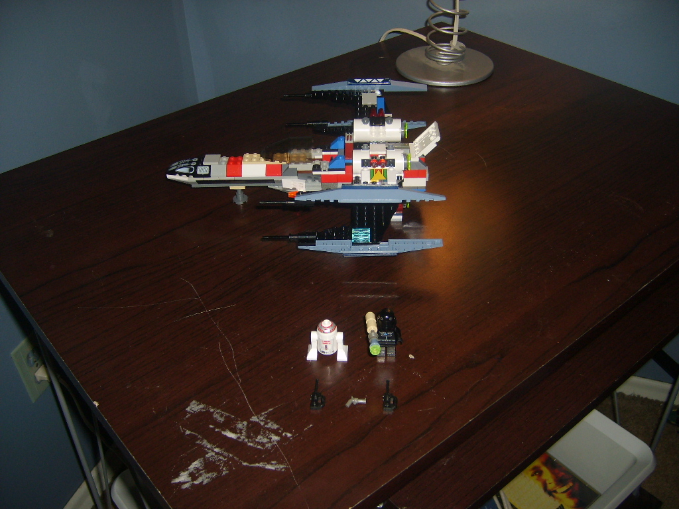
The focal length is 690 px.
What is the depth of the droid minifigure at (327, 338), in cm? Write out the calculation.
Edge pixels: (327, 319), (327, 355)
Real size ≈ 2.9 cm
Apparent size = 355 - 319 = 36 px
Depth = focal length · real size / apparent size = 690 · 2.9 / 36 = 55.6 cm
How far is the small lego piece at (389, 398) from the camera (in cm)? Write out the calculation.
Edge pixels: (388, 379), (388, 413)
Real size ≈ 2.5 cm
Apparent size = 413 - 379 = 34 px
Depth = focal length · real size / apparent size = 690 · 2.5 / 34 = 50.7 cm
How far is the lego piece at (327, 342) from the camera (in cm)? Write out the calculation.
Edge pixels: (324, 319), (346, 361)
Real size ≈ 3.7 cm
Apparent size = √((346 - 324)² + (361 - 319)²) = 47 px
Depth = focal length · real size / apparent size = 690 · 3.7 / 47 = 54.3 cm
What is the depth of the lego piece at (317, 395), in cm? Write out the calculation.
Edge pixels: (317, 379), (315, 409)
Real size ≈ 2.3 cm
Apparent size = √((317 - 315)² + (409 - 379)²) = 30 px
Depth = focal length · real size / apparent size = 690 · 2.3 / 30 = 52.9 cm
